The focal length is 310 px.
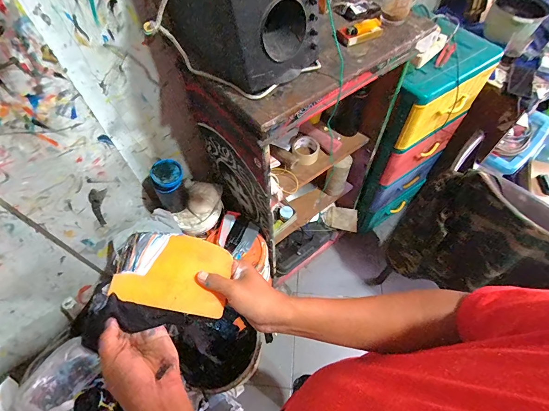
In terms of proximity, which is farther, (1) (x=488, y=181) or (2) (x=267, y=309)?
(1) (x=488, y=181)

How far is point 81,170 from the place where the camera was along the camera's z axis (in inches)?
33.04

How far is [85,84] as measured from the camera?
0.729m

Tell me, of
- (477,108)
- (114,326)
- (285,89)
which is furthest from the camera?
(477,108)

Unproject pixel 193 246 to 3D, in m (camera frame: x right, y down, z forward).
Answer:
(-0.111, 0.057, 0.421)

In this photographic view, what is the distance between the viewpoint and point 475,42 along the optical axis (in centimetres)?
98.0

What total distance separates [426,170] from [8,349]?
1.877 metres

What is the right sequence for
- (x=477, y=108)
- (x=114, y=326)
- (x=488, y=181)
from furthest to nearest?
(x=477, y=108)
(x=488, y=181)
(x=114, y=326)

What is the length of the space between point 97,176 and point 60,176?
92mm

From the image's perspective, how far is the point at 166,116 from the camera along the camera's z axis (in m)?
0.920

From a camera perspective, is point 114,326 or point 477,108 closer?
point 114,326

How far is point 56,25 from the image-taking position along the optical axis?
2.050 feet

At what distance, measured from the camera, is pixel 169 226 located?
1.013 m

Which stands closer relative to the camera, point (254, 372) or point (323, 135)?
point (323, 135)

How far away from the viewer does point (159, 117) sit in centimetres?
91.3

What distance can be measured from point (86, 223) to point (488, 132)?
4.949ft

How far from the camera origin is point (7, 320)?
43.62 inches

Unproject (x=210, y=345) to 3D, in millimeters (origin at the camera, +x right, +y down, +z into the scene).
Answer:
(-211, 464, 1015)

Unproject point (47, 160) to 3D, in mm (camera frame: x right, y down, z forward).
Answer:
(-564, -112, 761)

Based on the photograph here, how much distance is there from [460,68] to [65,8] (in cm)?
103.2

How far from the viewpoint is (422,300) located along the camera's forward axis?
15.21 inches

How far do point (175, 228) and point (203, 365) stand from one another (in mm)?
454

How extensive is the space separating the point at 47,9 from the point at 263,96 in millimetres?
453
